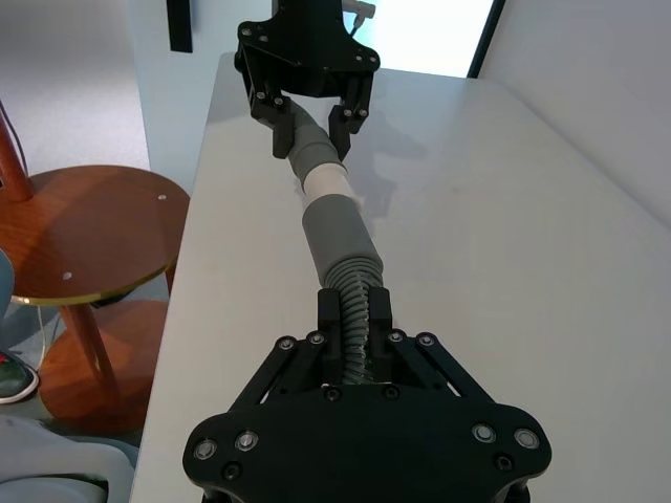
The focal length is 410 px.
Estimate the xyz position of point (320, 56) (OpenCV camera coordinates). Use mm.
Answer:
(-10, -117, 245)

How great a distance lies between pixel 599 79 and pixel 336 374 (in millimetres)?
633

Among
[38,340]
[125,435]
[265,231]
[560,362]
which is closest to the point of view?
[560,362]

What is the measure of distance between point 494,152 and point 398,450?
51.6 centimetres

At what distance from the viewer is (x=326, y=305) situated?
162 millimetres

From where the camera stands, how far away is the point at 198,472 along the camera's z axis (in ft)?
0.323

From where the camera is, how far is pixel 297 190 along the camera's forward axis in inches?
16.17

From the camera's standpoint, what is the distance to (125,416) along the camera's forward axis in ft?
3.585

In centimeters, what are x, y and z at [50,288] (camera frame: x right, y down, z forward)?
(-49.5, 6.5, 70.5)

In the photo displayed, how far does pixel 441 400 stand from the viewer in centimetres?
11.4

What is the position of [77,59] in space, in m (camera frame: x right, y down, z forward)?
(-0.812, -0.600, 1.272)

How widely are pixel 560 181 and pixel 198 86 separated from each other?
0.801m

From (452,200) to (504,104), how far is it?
13.88 inches

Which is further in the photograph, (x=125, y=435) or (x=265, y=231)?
(x=125, y=435)

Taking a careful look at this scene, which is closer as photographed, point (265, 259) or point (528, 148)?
point (265, 259)

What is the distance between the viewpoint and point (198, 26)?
2.838ft

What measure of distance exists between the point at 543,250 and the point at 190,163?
3.083 ft

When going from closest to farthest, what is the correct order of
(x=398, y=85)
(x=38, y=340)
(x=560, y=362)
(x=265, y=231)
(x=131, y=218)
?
(x=560, y=362) → (x=265, y=231) → (x=398, y=85) → (x=131, y=218) → (x=38, y=340)

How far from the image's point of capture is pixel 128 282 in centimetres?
74.0

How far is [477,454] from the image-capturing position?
3.93 inches

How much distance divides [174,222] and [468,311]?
0.732 meters

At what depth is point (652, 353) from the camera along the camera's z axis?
303 mm

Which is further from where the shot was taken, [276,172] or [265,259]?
[276,172]
